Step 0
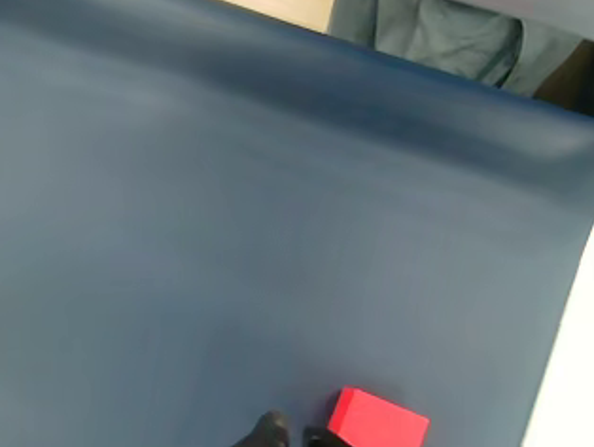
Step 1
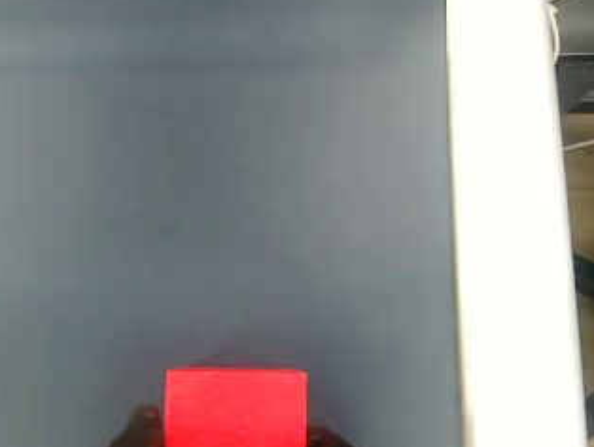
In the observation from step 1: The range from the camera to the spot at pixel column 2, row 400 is 15 cm.
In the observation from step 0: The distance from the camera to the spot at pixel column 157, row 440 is 16 cm.
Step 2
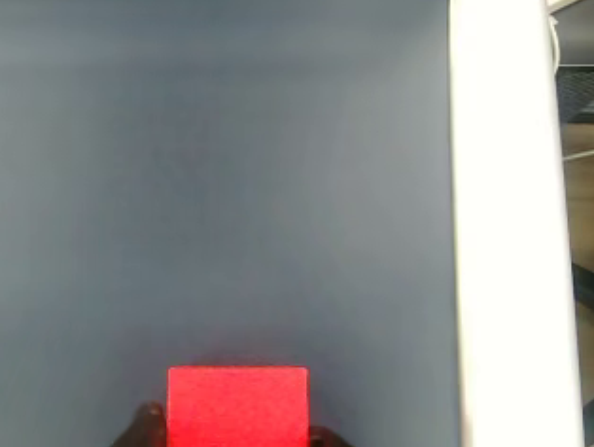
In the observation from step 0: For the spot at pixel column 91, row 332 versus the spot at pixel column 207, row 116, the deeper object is the spot at pixel column 207, row 116.
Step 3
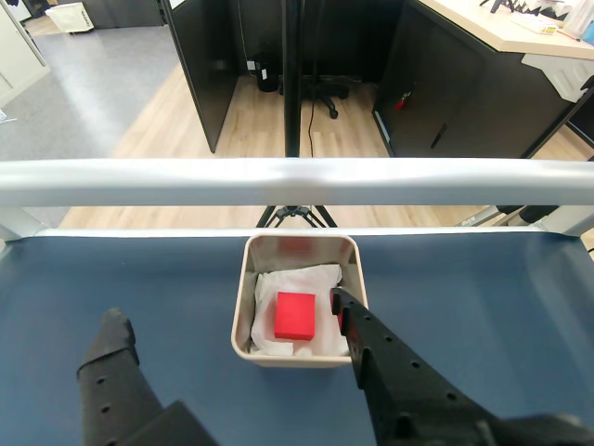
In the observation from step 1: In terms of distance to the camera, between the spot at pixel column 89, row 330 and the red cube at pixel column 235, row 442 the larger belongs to the spot at pixel column 89, row 330.
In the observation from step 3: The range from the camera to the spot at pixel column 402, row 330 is 23 cm.
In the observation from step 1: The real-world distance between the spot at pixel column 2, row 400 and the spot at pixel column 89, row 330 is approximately 4 cm.
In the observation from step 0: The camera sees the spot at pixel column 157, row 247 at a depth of 19 cm.
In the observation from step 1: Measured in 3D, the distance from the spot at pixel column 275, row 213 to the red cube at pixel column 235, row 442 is 9 cm.
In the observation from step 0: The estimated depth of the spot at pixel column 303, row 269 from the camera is 19 cm.
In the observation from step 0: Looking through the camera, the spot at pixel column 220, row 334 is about 18 cm away.
